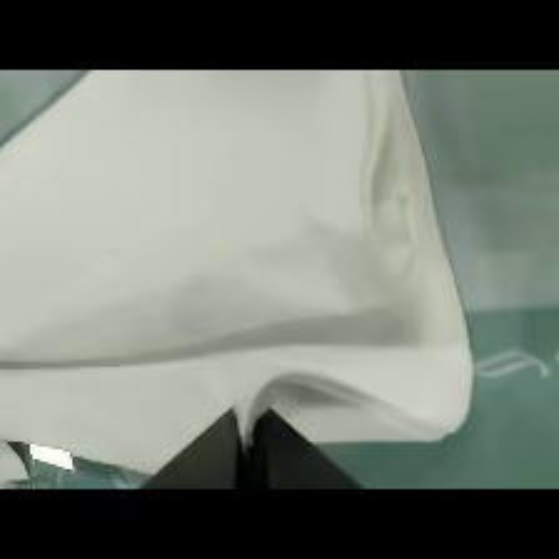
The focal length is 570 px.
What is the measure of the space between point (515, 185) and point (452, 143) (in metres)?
0.03

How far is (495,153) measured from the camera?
19.5cm

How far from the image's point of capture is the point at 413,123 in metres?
0.21

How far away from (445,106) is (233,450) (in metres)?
0.14

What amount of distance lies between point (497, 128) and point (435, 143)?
0.072ft

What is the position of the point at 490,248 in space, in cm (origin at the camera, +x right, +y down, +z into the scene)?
(8.9, -2.2, 20.6)

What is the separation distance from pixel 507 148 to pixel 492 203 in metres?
0.02

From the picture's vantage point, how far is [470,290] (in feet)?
0.71

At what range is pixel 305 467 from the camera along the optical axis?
0.14 m

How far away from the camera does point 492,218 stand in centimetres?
20.2

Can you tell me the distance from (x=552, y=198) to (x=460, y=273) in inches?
1.62

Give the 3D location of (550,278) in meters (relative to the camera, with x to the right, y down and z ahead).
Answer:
(0.105, -0.011, 0.196)

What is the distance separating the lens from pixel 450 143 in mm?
204

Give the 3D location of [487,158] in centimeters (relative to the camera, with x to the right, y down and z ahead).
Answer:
(8.4, -5.2, 19.7)

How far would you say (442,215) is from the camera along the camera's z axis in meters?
0.21

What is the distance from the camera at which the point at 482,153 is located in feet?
0.65

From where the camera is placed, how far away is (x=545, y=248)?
0.19 metres
